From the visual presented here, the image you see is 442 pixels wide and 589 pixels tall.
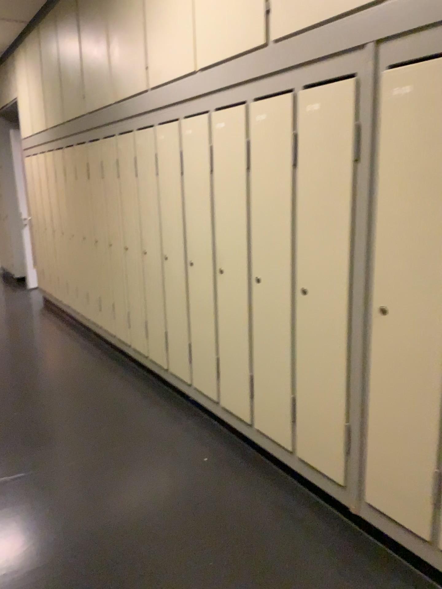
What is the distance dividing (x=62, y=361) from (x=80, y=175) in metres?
1.64

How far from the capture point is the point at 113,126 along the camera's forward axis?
3564 millimetres

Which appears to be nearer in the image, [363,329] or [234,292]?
[363,329]

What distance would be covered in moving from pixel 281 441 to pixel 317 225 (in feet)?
3.50

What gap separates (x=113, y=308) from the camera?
161 inches

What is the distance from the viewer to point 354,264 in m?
1.81

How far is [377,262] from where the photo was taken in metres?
1.72

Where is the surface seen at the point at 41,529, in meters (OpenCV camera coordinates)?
(-0.75, 1.01, 2.05)

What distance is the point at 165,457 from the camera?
101 inches

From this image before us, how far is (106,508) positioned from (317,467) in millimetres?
956

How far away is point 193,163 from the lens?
268 cm

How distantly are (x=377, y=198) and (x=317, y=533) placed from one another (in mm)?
1359

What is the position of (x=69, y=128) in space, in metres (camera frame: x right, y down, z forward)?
(-1.34, -1.41, 4.34)

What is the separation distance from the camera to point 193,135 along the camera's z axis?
2645 millimetres

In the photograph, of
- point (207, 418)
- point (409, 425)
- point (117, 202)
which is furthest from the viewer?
point (117, 202)

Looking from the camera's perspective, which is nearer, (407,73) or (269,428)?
(407,73)

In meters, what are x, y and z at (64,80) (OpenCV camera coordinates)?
(-1.36, -1.82, 4.28)

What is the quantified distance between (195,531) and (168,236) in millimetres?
1700

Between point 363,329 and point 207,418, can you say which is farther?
point 207,418

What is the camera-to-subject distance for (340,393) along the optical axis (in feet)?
6.43

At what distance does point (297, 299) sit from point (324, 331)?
195mm

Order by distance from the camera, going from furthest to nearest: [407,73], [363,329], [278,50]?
1. [278,50]
2. [363,329]
3. [407,73]

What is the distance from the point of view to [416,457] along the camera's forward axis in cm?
168
